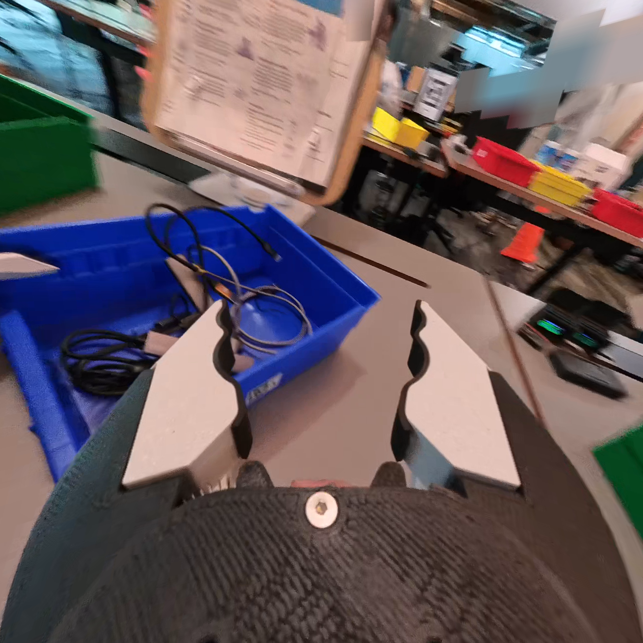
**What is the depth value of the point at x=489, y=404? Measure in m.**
0.075

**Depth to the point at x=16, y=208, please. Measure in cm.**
36.4

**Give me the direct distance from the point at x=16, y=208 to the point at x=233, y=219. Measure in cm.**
30.9

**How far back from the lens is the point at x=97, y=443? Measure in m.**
0.065

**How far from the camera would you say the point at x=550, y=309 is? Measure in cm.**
54.2

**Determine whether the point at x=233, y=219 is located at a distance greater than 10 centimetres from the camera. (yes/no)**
Yes

